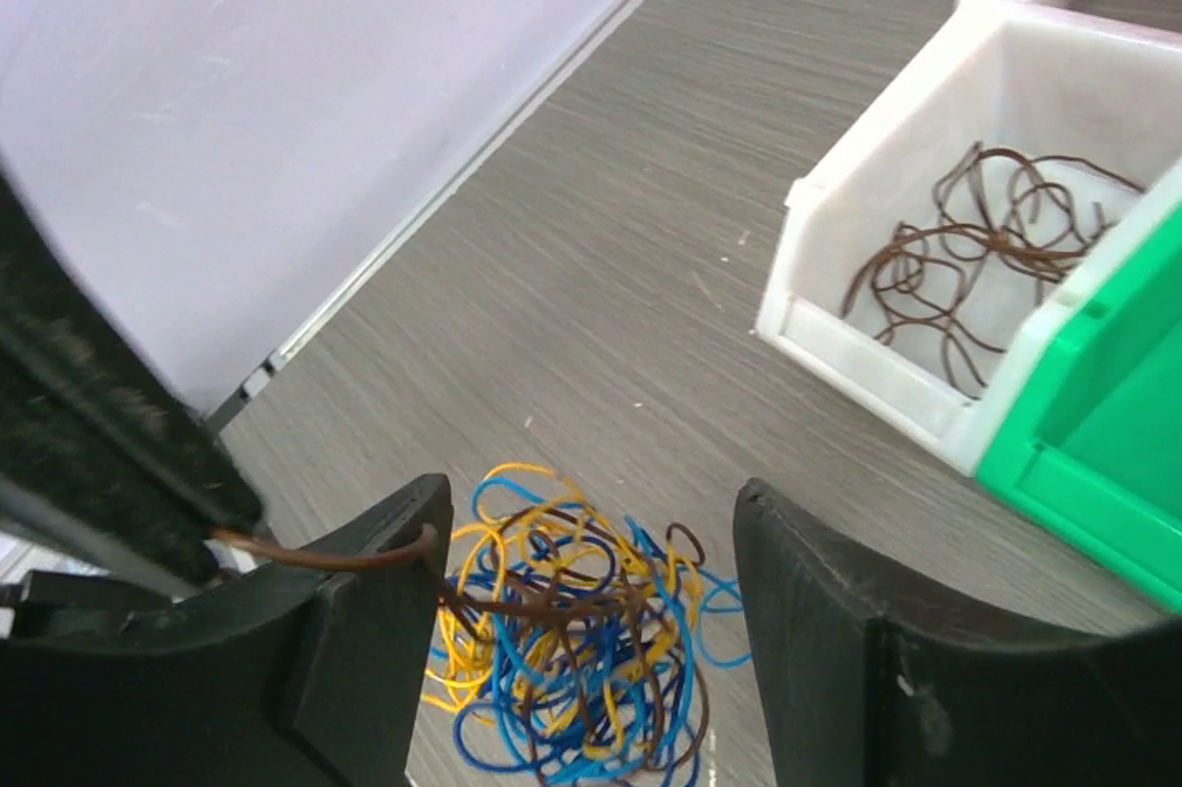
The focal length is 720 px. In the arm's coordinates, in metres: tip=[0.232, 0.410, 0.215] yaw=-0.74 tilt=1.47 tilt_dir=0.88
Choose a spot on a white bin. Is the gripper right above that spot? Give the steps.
White bin: pixel (1046, 82)
Where the gripper would land: (781, 686)
Offset right in the picture ≈ 0.165 m
Offset up in the picture ≈ 0.225 m
Picture right, in the arm's axes = (cos(yaw), sin(yaw)) = (cos(-0.74), sin(-0.74)) = (0.738, -0.674)
Picture up, in the arm's axes = (-sin(yaw), cos(yaw)) = (0.674, 0.738)
Move = offset right × picture right + offset up × picture up = 0.165 × (0.738, -0.674) + 0.225 × (0.674, 0.738) = (0.273, 0.055) m
Goal = tip + move = (0.232, 0.410) + (0.273, 0.055) = (0.505, 0.465) m
Length of the move = √(0.273² + 0.055²) = 0.278 m
Lined up (within 0.02 m)? 0.278 ≥ 0.02, so no
